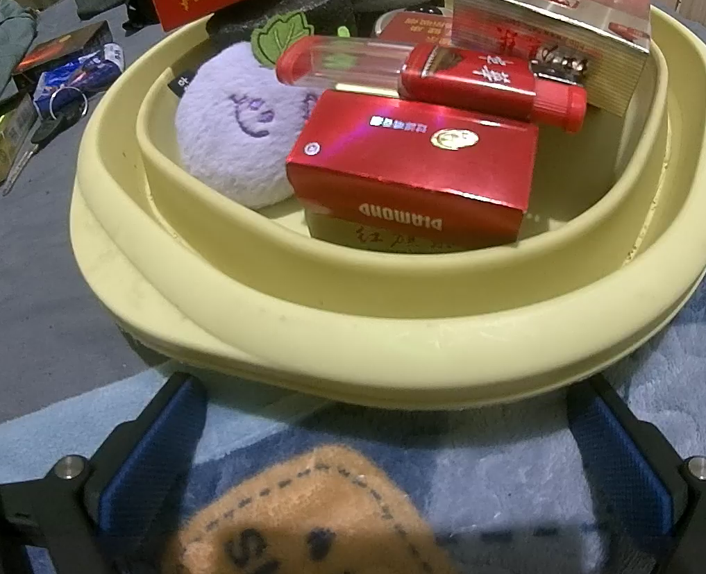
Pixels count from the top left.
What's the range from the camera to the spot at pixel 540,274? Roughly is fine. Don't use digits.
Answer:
Nine centimetres
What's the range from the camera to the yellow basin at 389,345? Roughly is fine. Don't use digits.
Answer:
Seven centimetres
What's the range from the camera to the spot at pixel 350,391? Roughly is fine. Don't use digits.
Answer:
Eight centimetres
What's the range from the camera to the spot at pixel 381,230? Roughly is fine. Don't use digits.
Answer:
Ten centimetres
